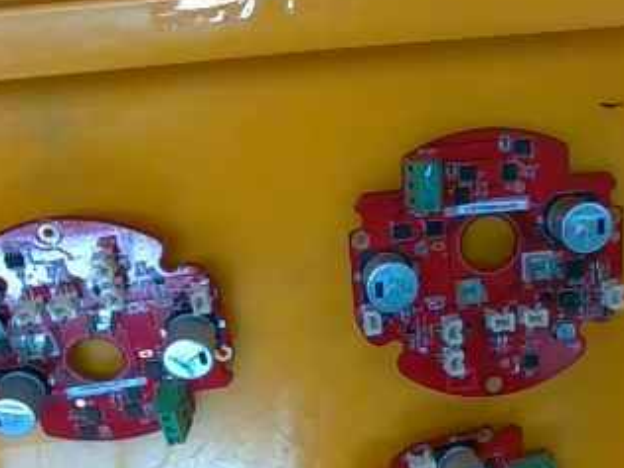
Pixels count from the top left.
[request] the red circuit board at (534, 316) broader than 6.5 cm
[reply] Yes
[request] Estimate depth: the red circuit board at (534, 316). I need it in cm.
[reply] 26.1 cm
